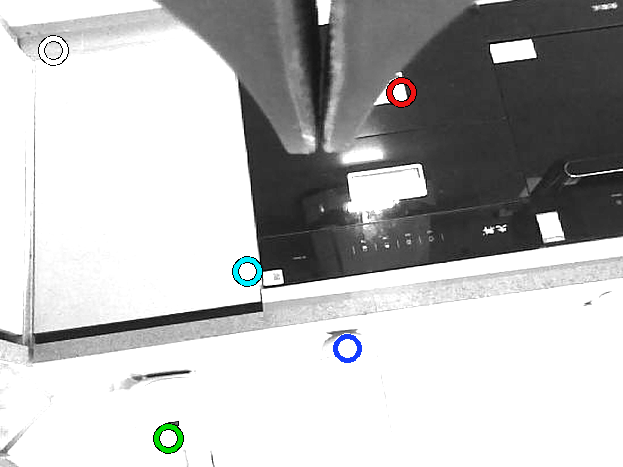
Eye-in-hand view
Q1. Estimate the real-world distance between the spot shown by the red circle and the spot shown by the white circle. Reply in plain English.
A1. Best guess: 0.8 meters.

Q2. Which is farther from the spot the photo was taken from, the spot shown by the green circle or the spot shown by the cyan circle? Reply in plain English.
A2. Farther: the spot shown by the green circle

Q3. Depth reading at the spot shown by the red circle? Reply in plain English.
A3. Its depth is about 1.3 meters.

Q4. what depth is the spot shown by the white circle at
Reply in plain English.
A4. I'd say 1.4 meters.

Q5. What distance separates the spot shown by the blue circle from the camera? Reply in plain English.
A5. I'd say 1.3 meters.

